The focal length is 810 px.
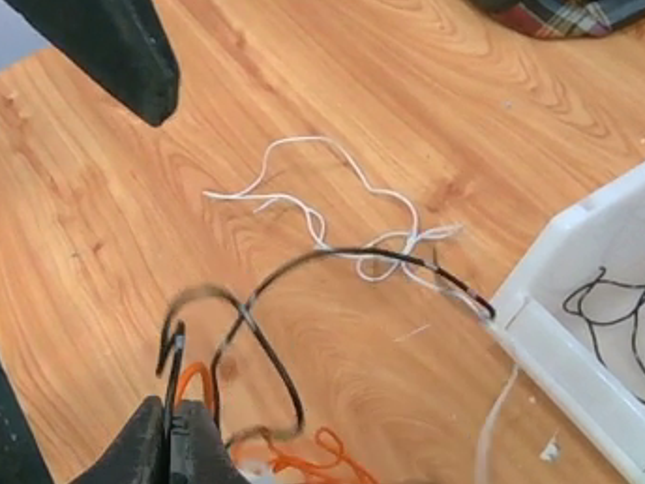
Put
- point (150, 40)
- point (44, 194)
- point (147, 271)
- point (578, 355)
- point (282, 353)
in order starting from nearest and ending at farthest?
point (150, 40), point (578, 355), point (282, 353), point (147, 271), point (44, 194)

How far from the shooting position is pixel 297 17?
2.032ft

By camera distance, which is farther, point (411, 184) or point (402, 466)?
point (411, 184)

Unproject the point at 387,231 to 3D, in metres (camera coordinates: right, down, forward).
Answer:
(0.037, -0.005, 0.495)

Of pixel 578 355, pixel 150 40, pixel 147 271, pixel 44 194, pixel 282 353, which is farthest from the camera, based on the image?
pixel 44 194

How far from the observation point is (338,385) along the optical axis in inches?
17.26

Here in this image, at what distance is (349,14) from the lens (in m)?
0.614

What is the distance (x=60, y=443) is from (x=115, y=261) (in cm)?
12.6

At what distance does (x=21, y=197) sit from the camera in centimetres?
55.0

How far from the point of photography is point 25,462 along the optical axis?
43.6cm

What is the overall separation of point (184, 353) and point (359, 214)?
0.449ft

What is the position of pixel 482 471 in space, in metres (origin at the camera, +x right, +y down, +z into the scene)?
(0.078, 0.114, 0.403)

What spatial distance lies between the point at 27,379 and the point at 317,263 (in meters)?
0.188

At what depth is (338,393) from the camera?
0.435 metres

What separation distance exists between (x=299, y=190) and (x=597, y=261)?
0.184 m

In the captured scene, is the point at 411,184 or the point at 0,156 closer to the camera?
the point at 411,184

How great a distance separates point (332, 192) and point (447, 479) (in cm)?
19.6

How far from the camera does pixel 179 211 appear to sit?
524 millimetres

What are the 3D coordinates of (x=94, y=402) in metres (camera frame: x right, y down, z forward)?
(-0.132, 0.092, 0.448)

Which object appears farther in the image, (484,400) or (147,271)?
(147,271)

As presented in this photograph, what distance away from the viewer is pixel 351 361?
446mm

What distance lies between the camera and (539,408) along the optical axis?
0.420 m

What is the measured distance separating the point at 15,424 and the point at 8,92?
0.287 m
